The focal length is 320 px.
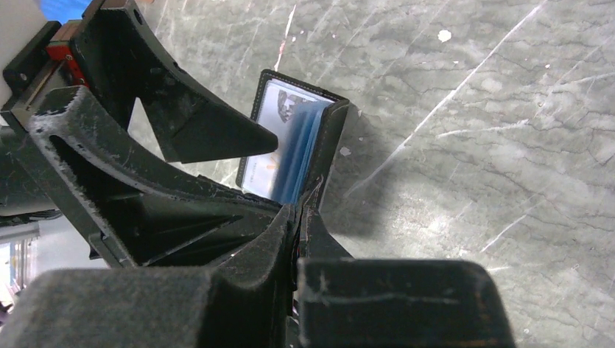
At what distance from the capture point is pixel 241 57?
0.916 feet

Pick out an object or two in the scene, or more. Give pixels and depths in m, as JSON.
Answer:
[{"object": "cover", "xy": [336, 130], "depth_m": 0.223}]

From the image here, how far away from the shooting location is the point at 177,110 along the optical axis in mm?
192

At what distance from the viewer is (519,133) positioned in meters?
0.166

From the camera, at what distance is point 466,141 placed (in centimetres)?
18.1

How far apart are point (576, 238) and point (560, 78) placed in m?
0.080

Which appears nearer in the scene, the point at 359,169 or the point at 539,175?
the point at 539,175

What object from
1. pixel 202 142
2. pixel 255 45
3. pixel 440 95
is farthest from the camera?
pixel 255 45

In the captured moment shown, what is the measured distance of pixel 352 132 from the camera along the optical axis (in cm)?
22.4

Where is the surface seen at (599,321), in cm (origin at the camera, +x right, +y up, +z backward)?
(14.5, -7.3, -15.4)

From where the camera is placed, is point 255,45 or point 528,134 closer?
point 528,134

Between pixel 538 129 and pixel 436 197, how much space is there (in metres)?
0.064

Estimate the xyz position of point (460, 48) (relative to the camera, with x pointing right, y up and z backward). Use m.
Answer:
(0.087, 0.072, -0.179)

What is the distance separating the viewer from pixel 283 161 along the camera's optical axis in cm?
24.0

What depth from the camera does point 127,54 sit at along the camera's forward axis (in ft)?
0.550

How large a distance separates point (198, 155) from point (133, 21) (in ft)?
0.286

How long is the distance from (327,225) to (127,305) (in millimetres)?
216

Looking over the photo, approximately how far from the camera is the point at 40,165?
11.3 centimetres
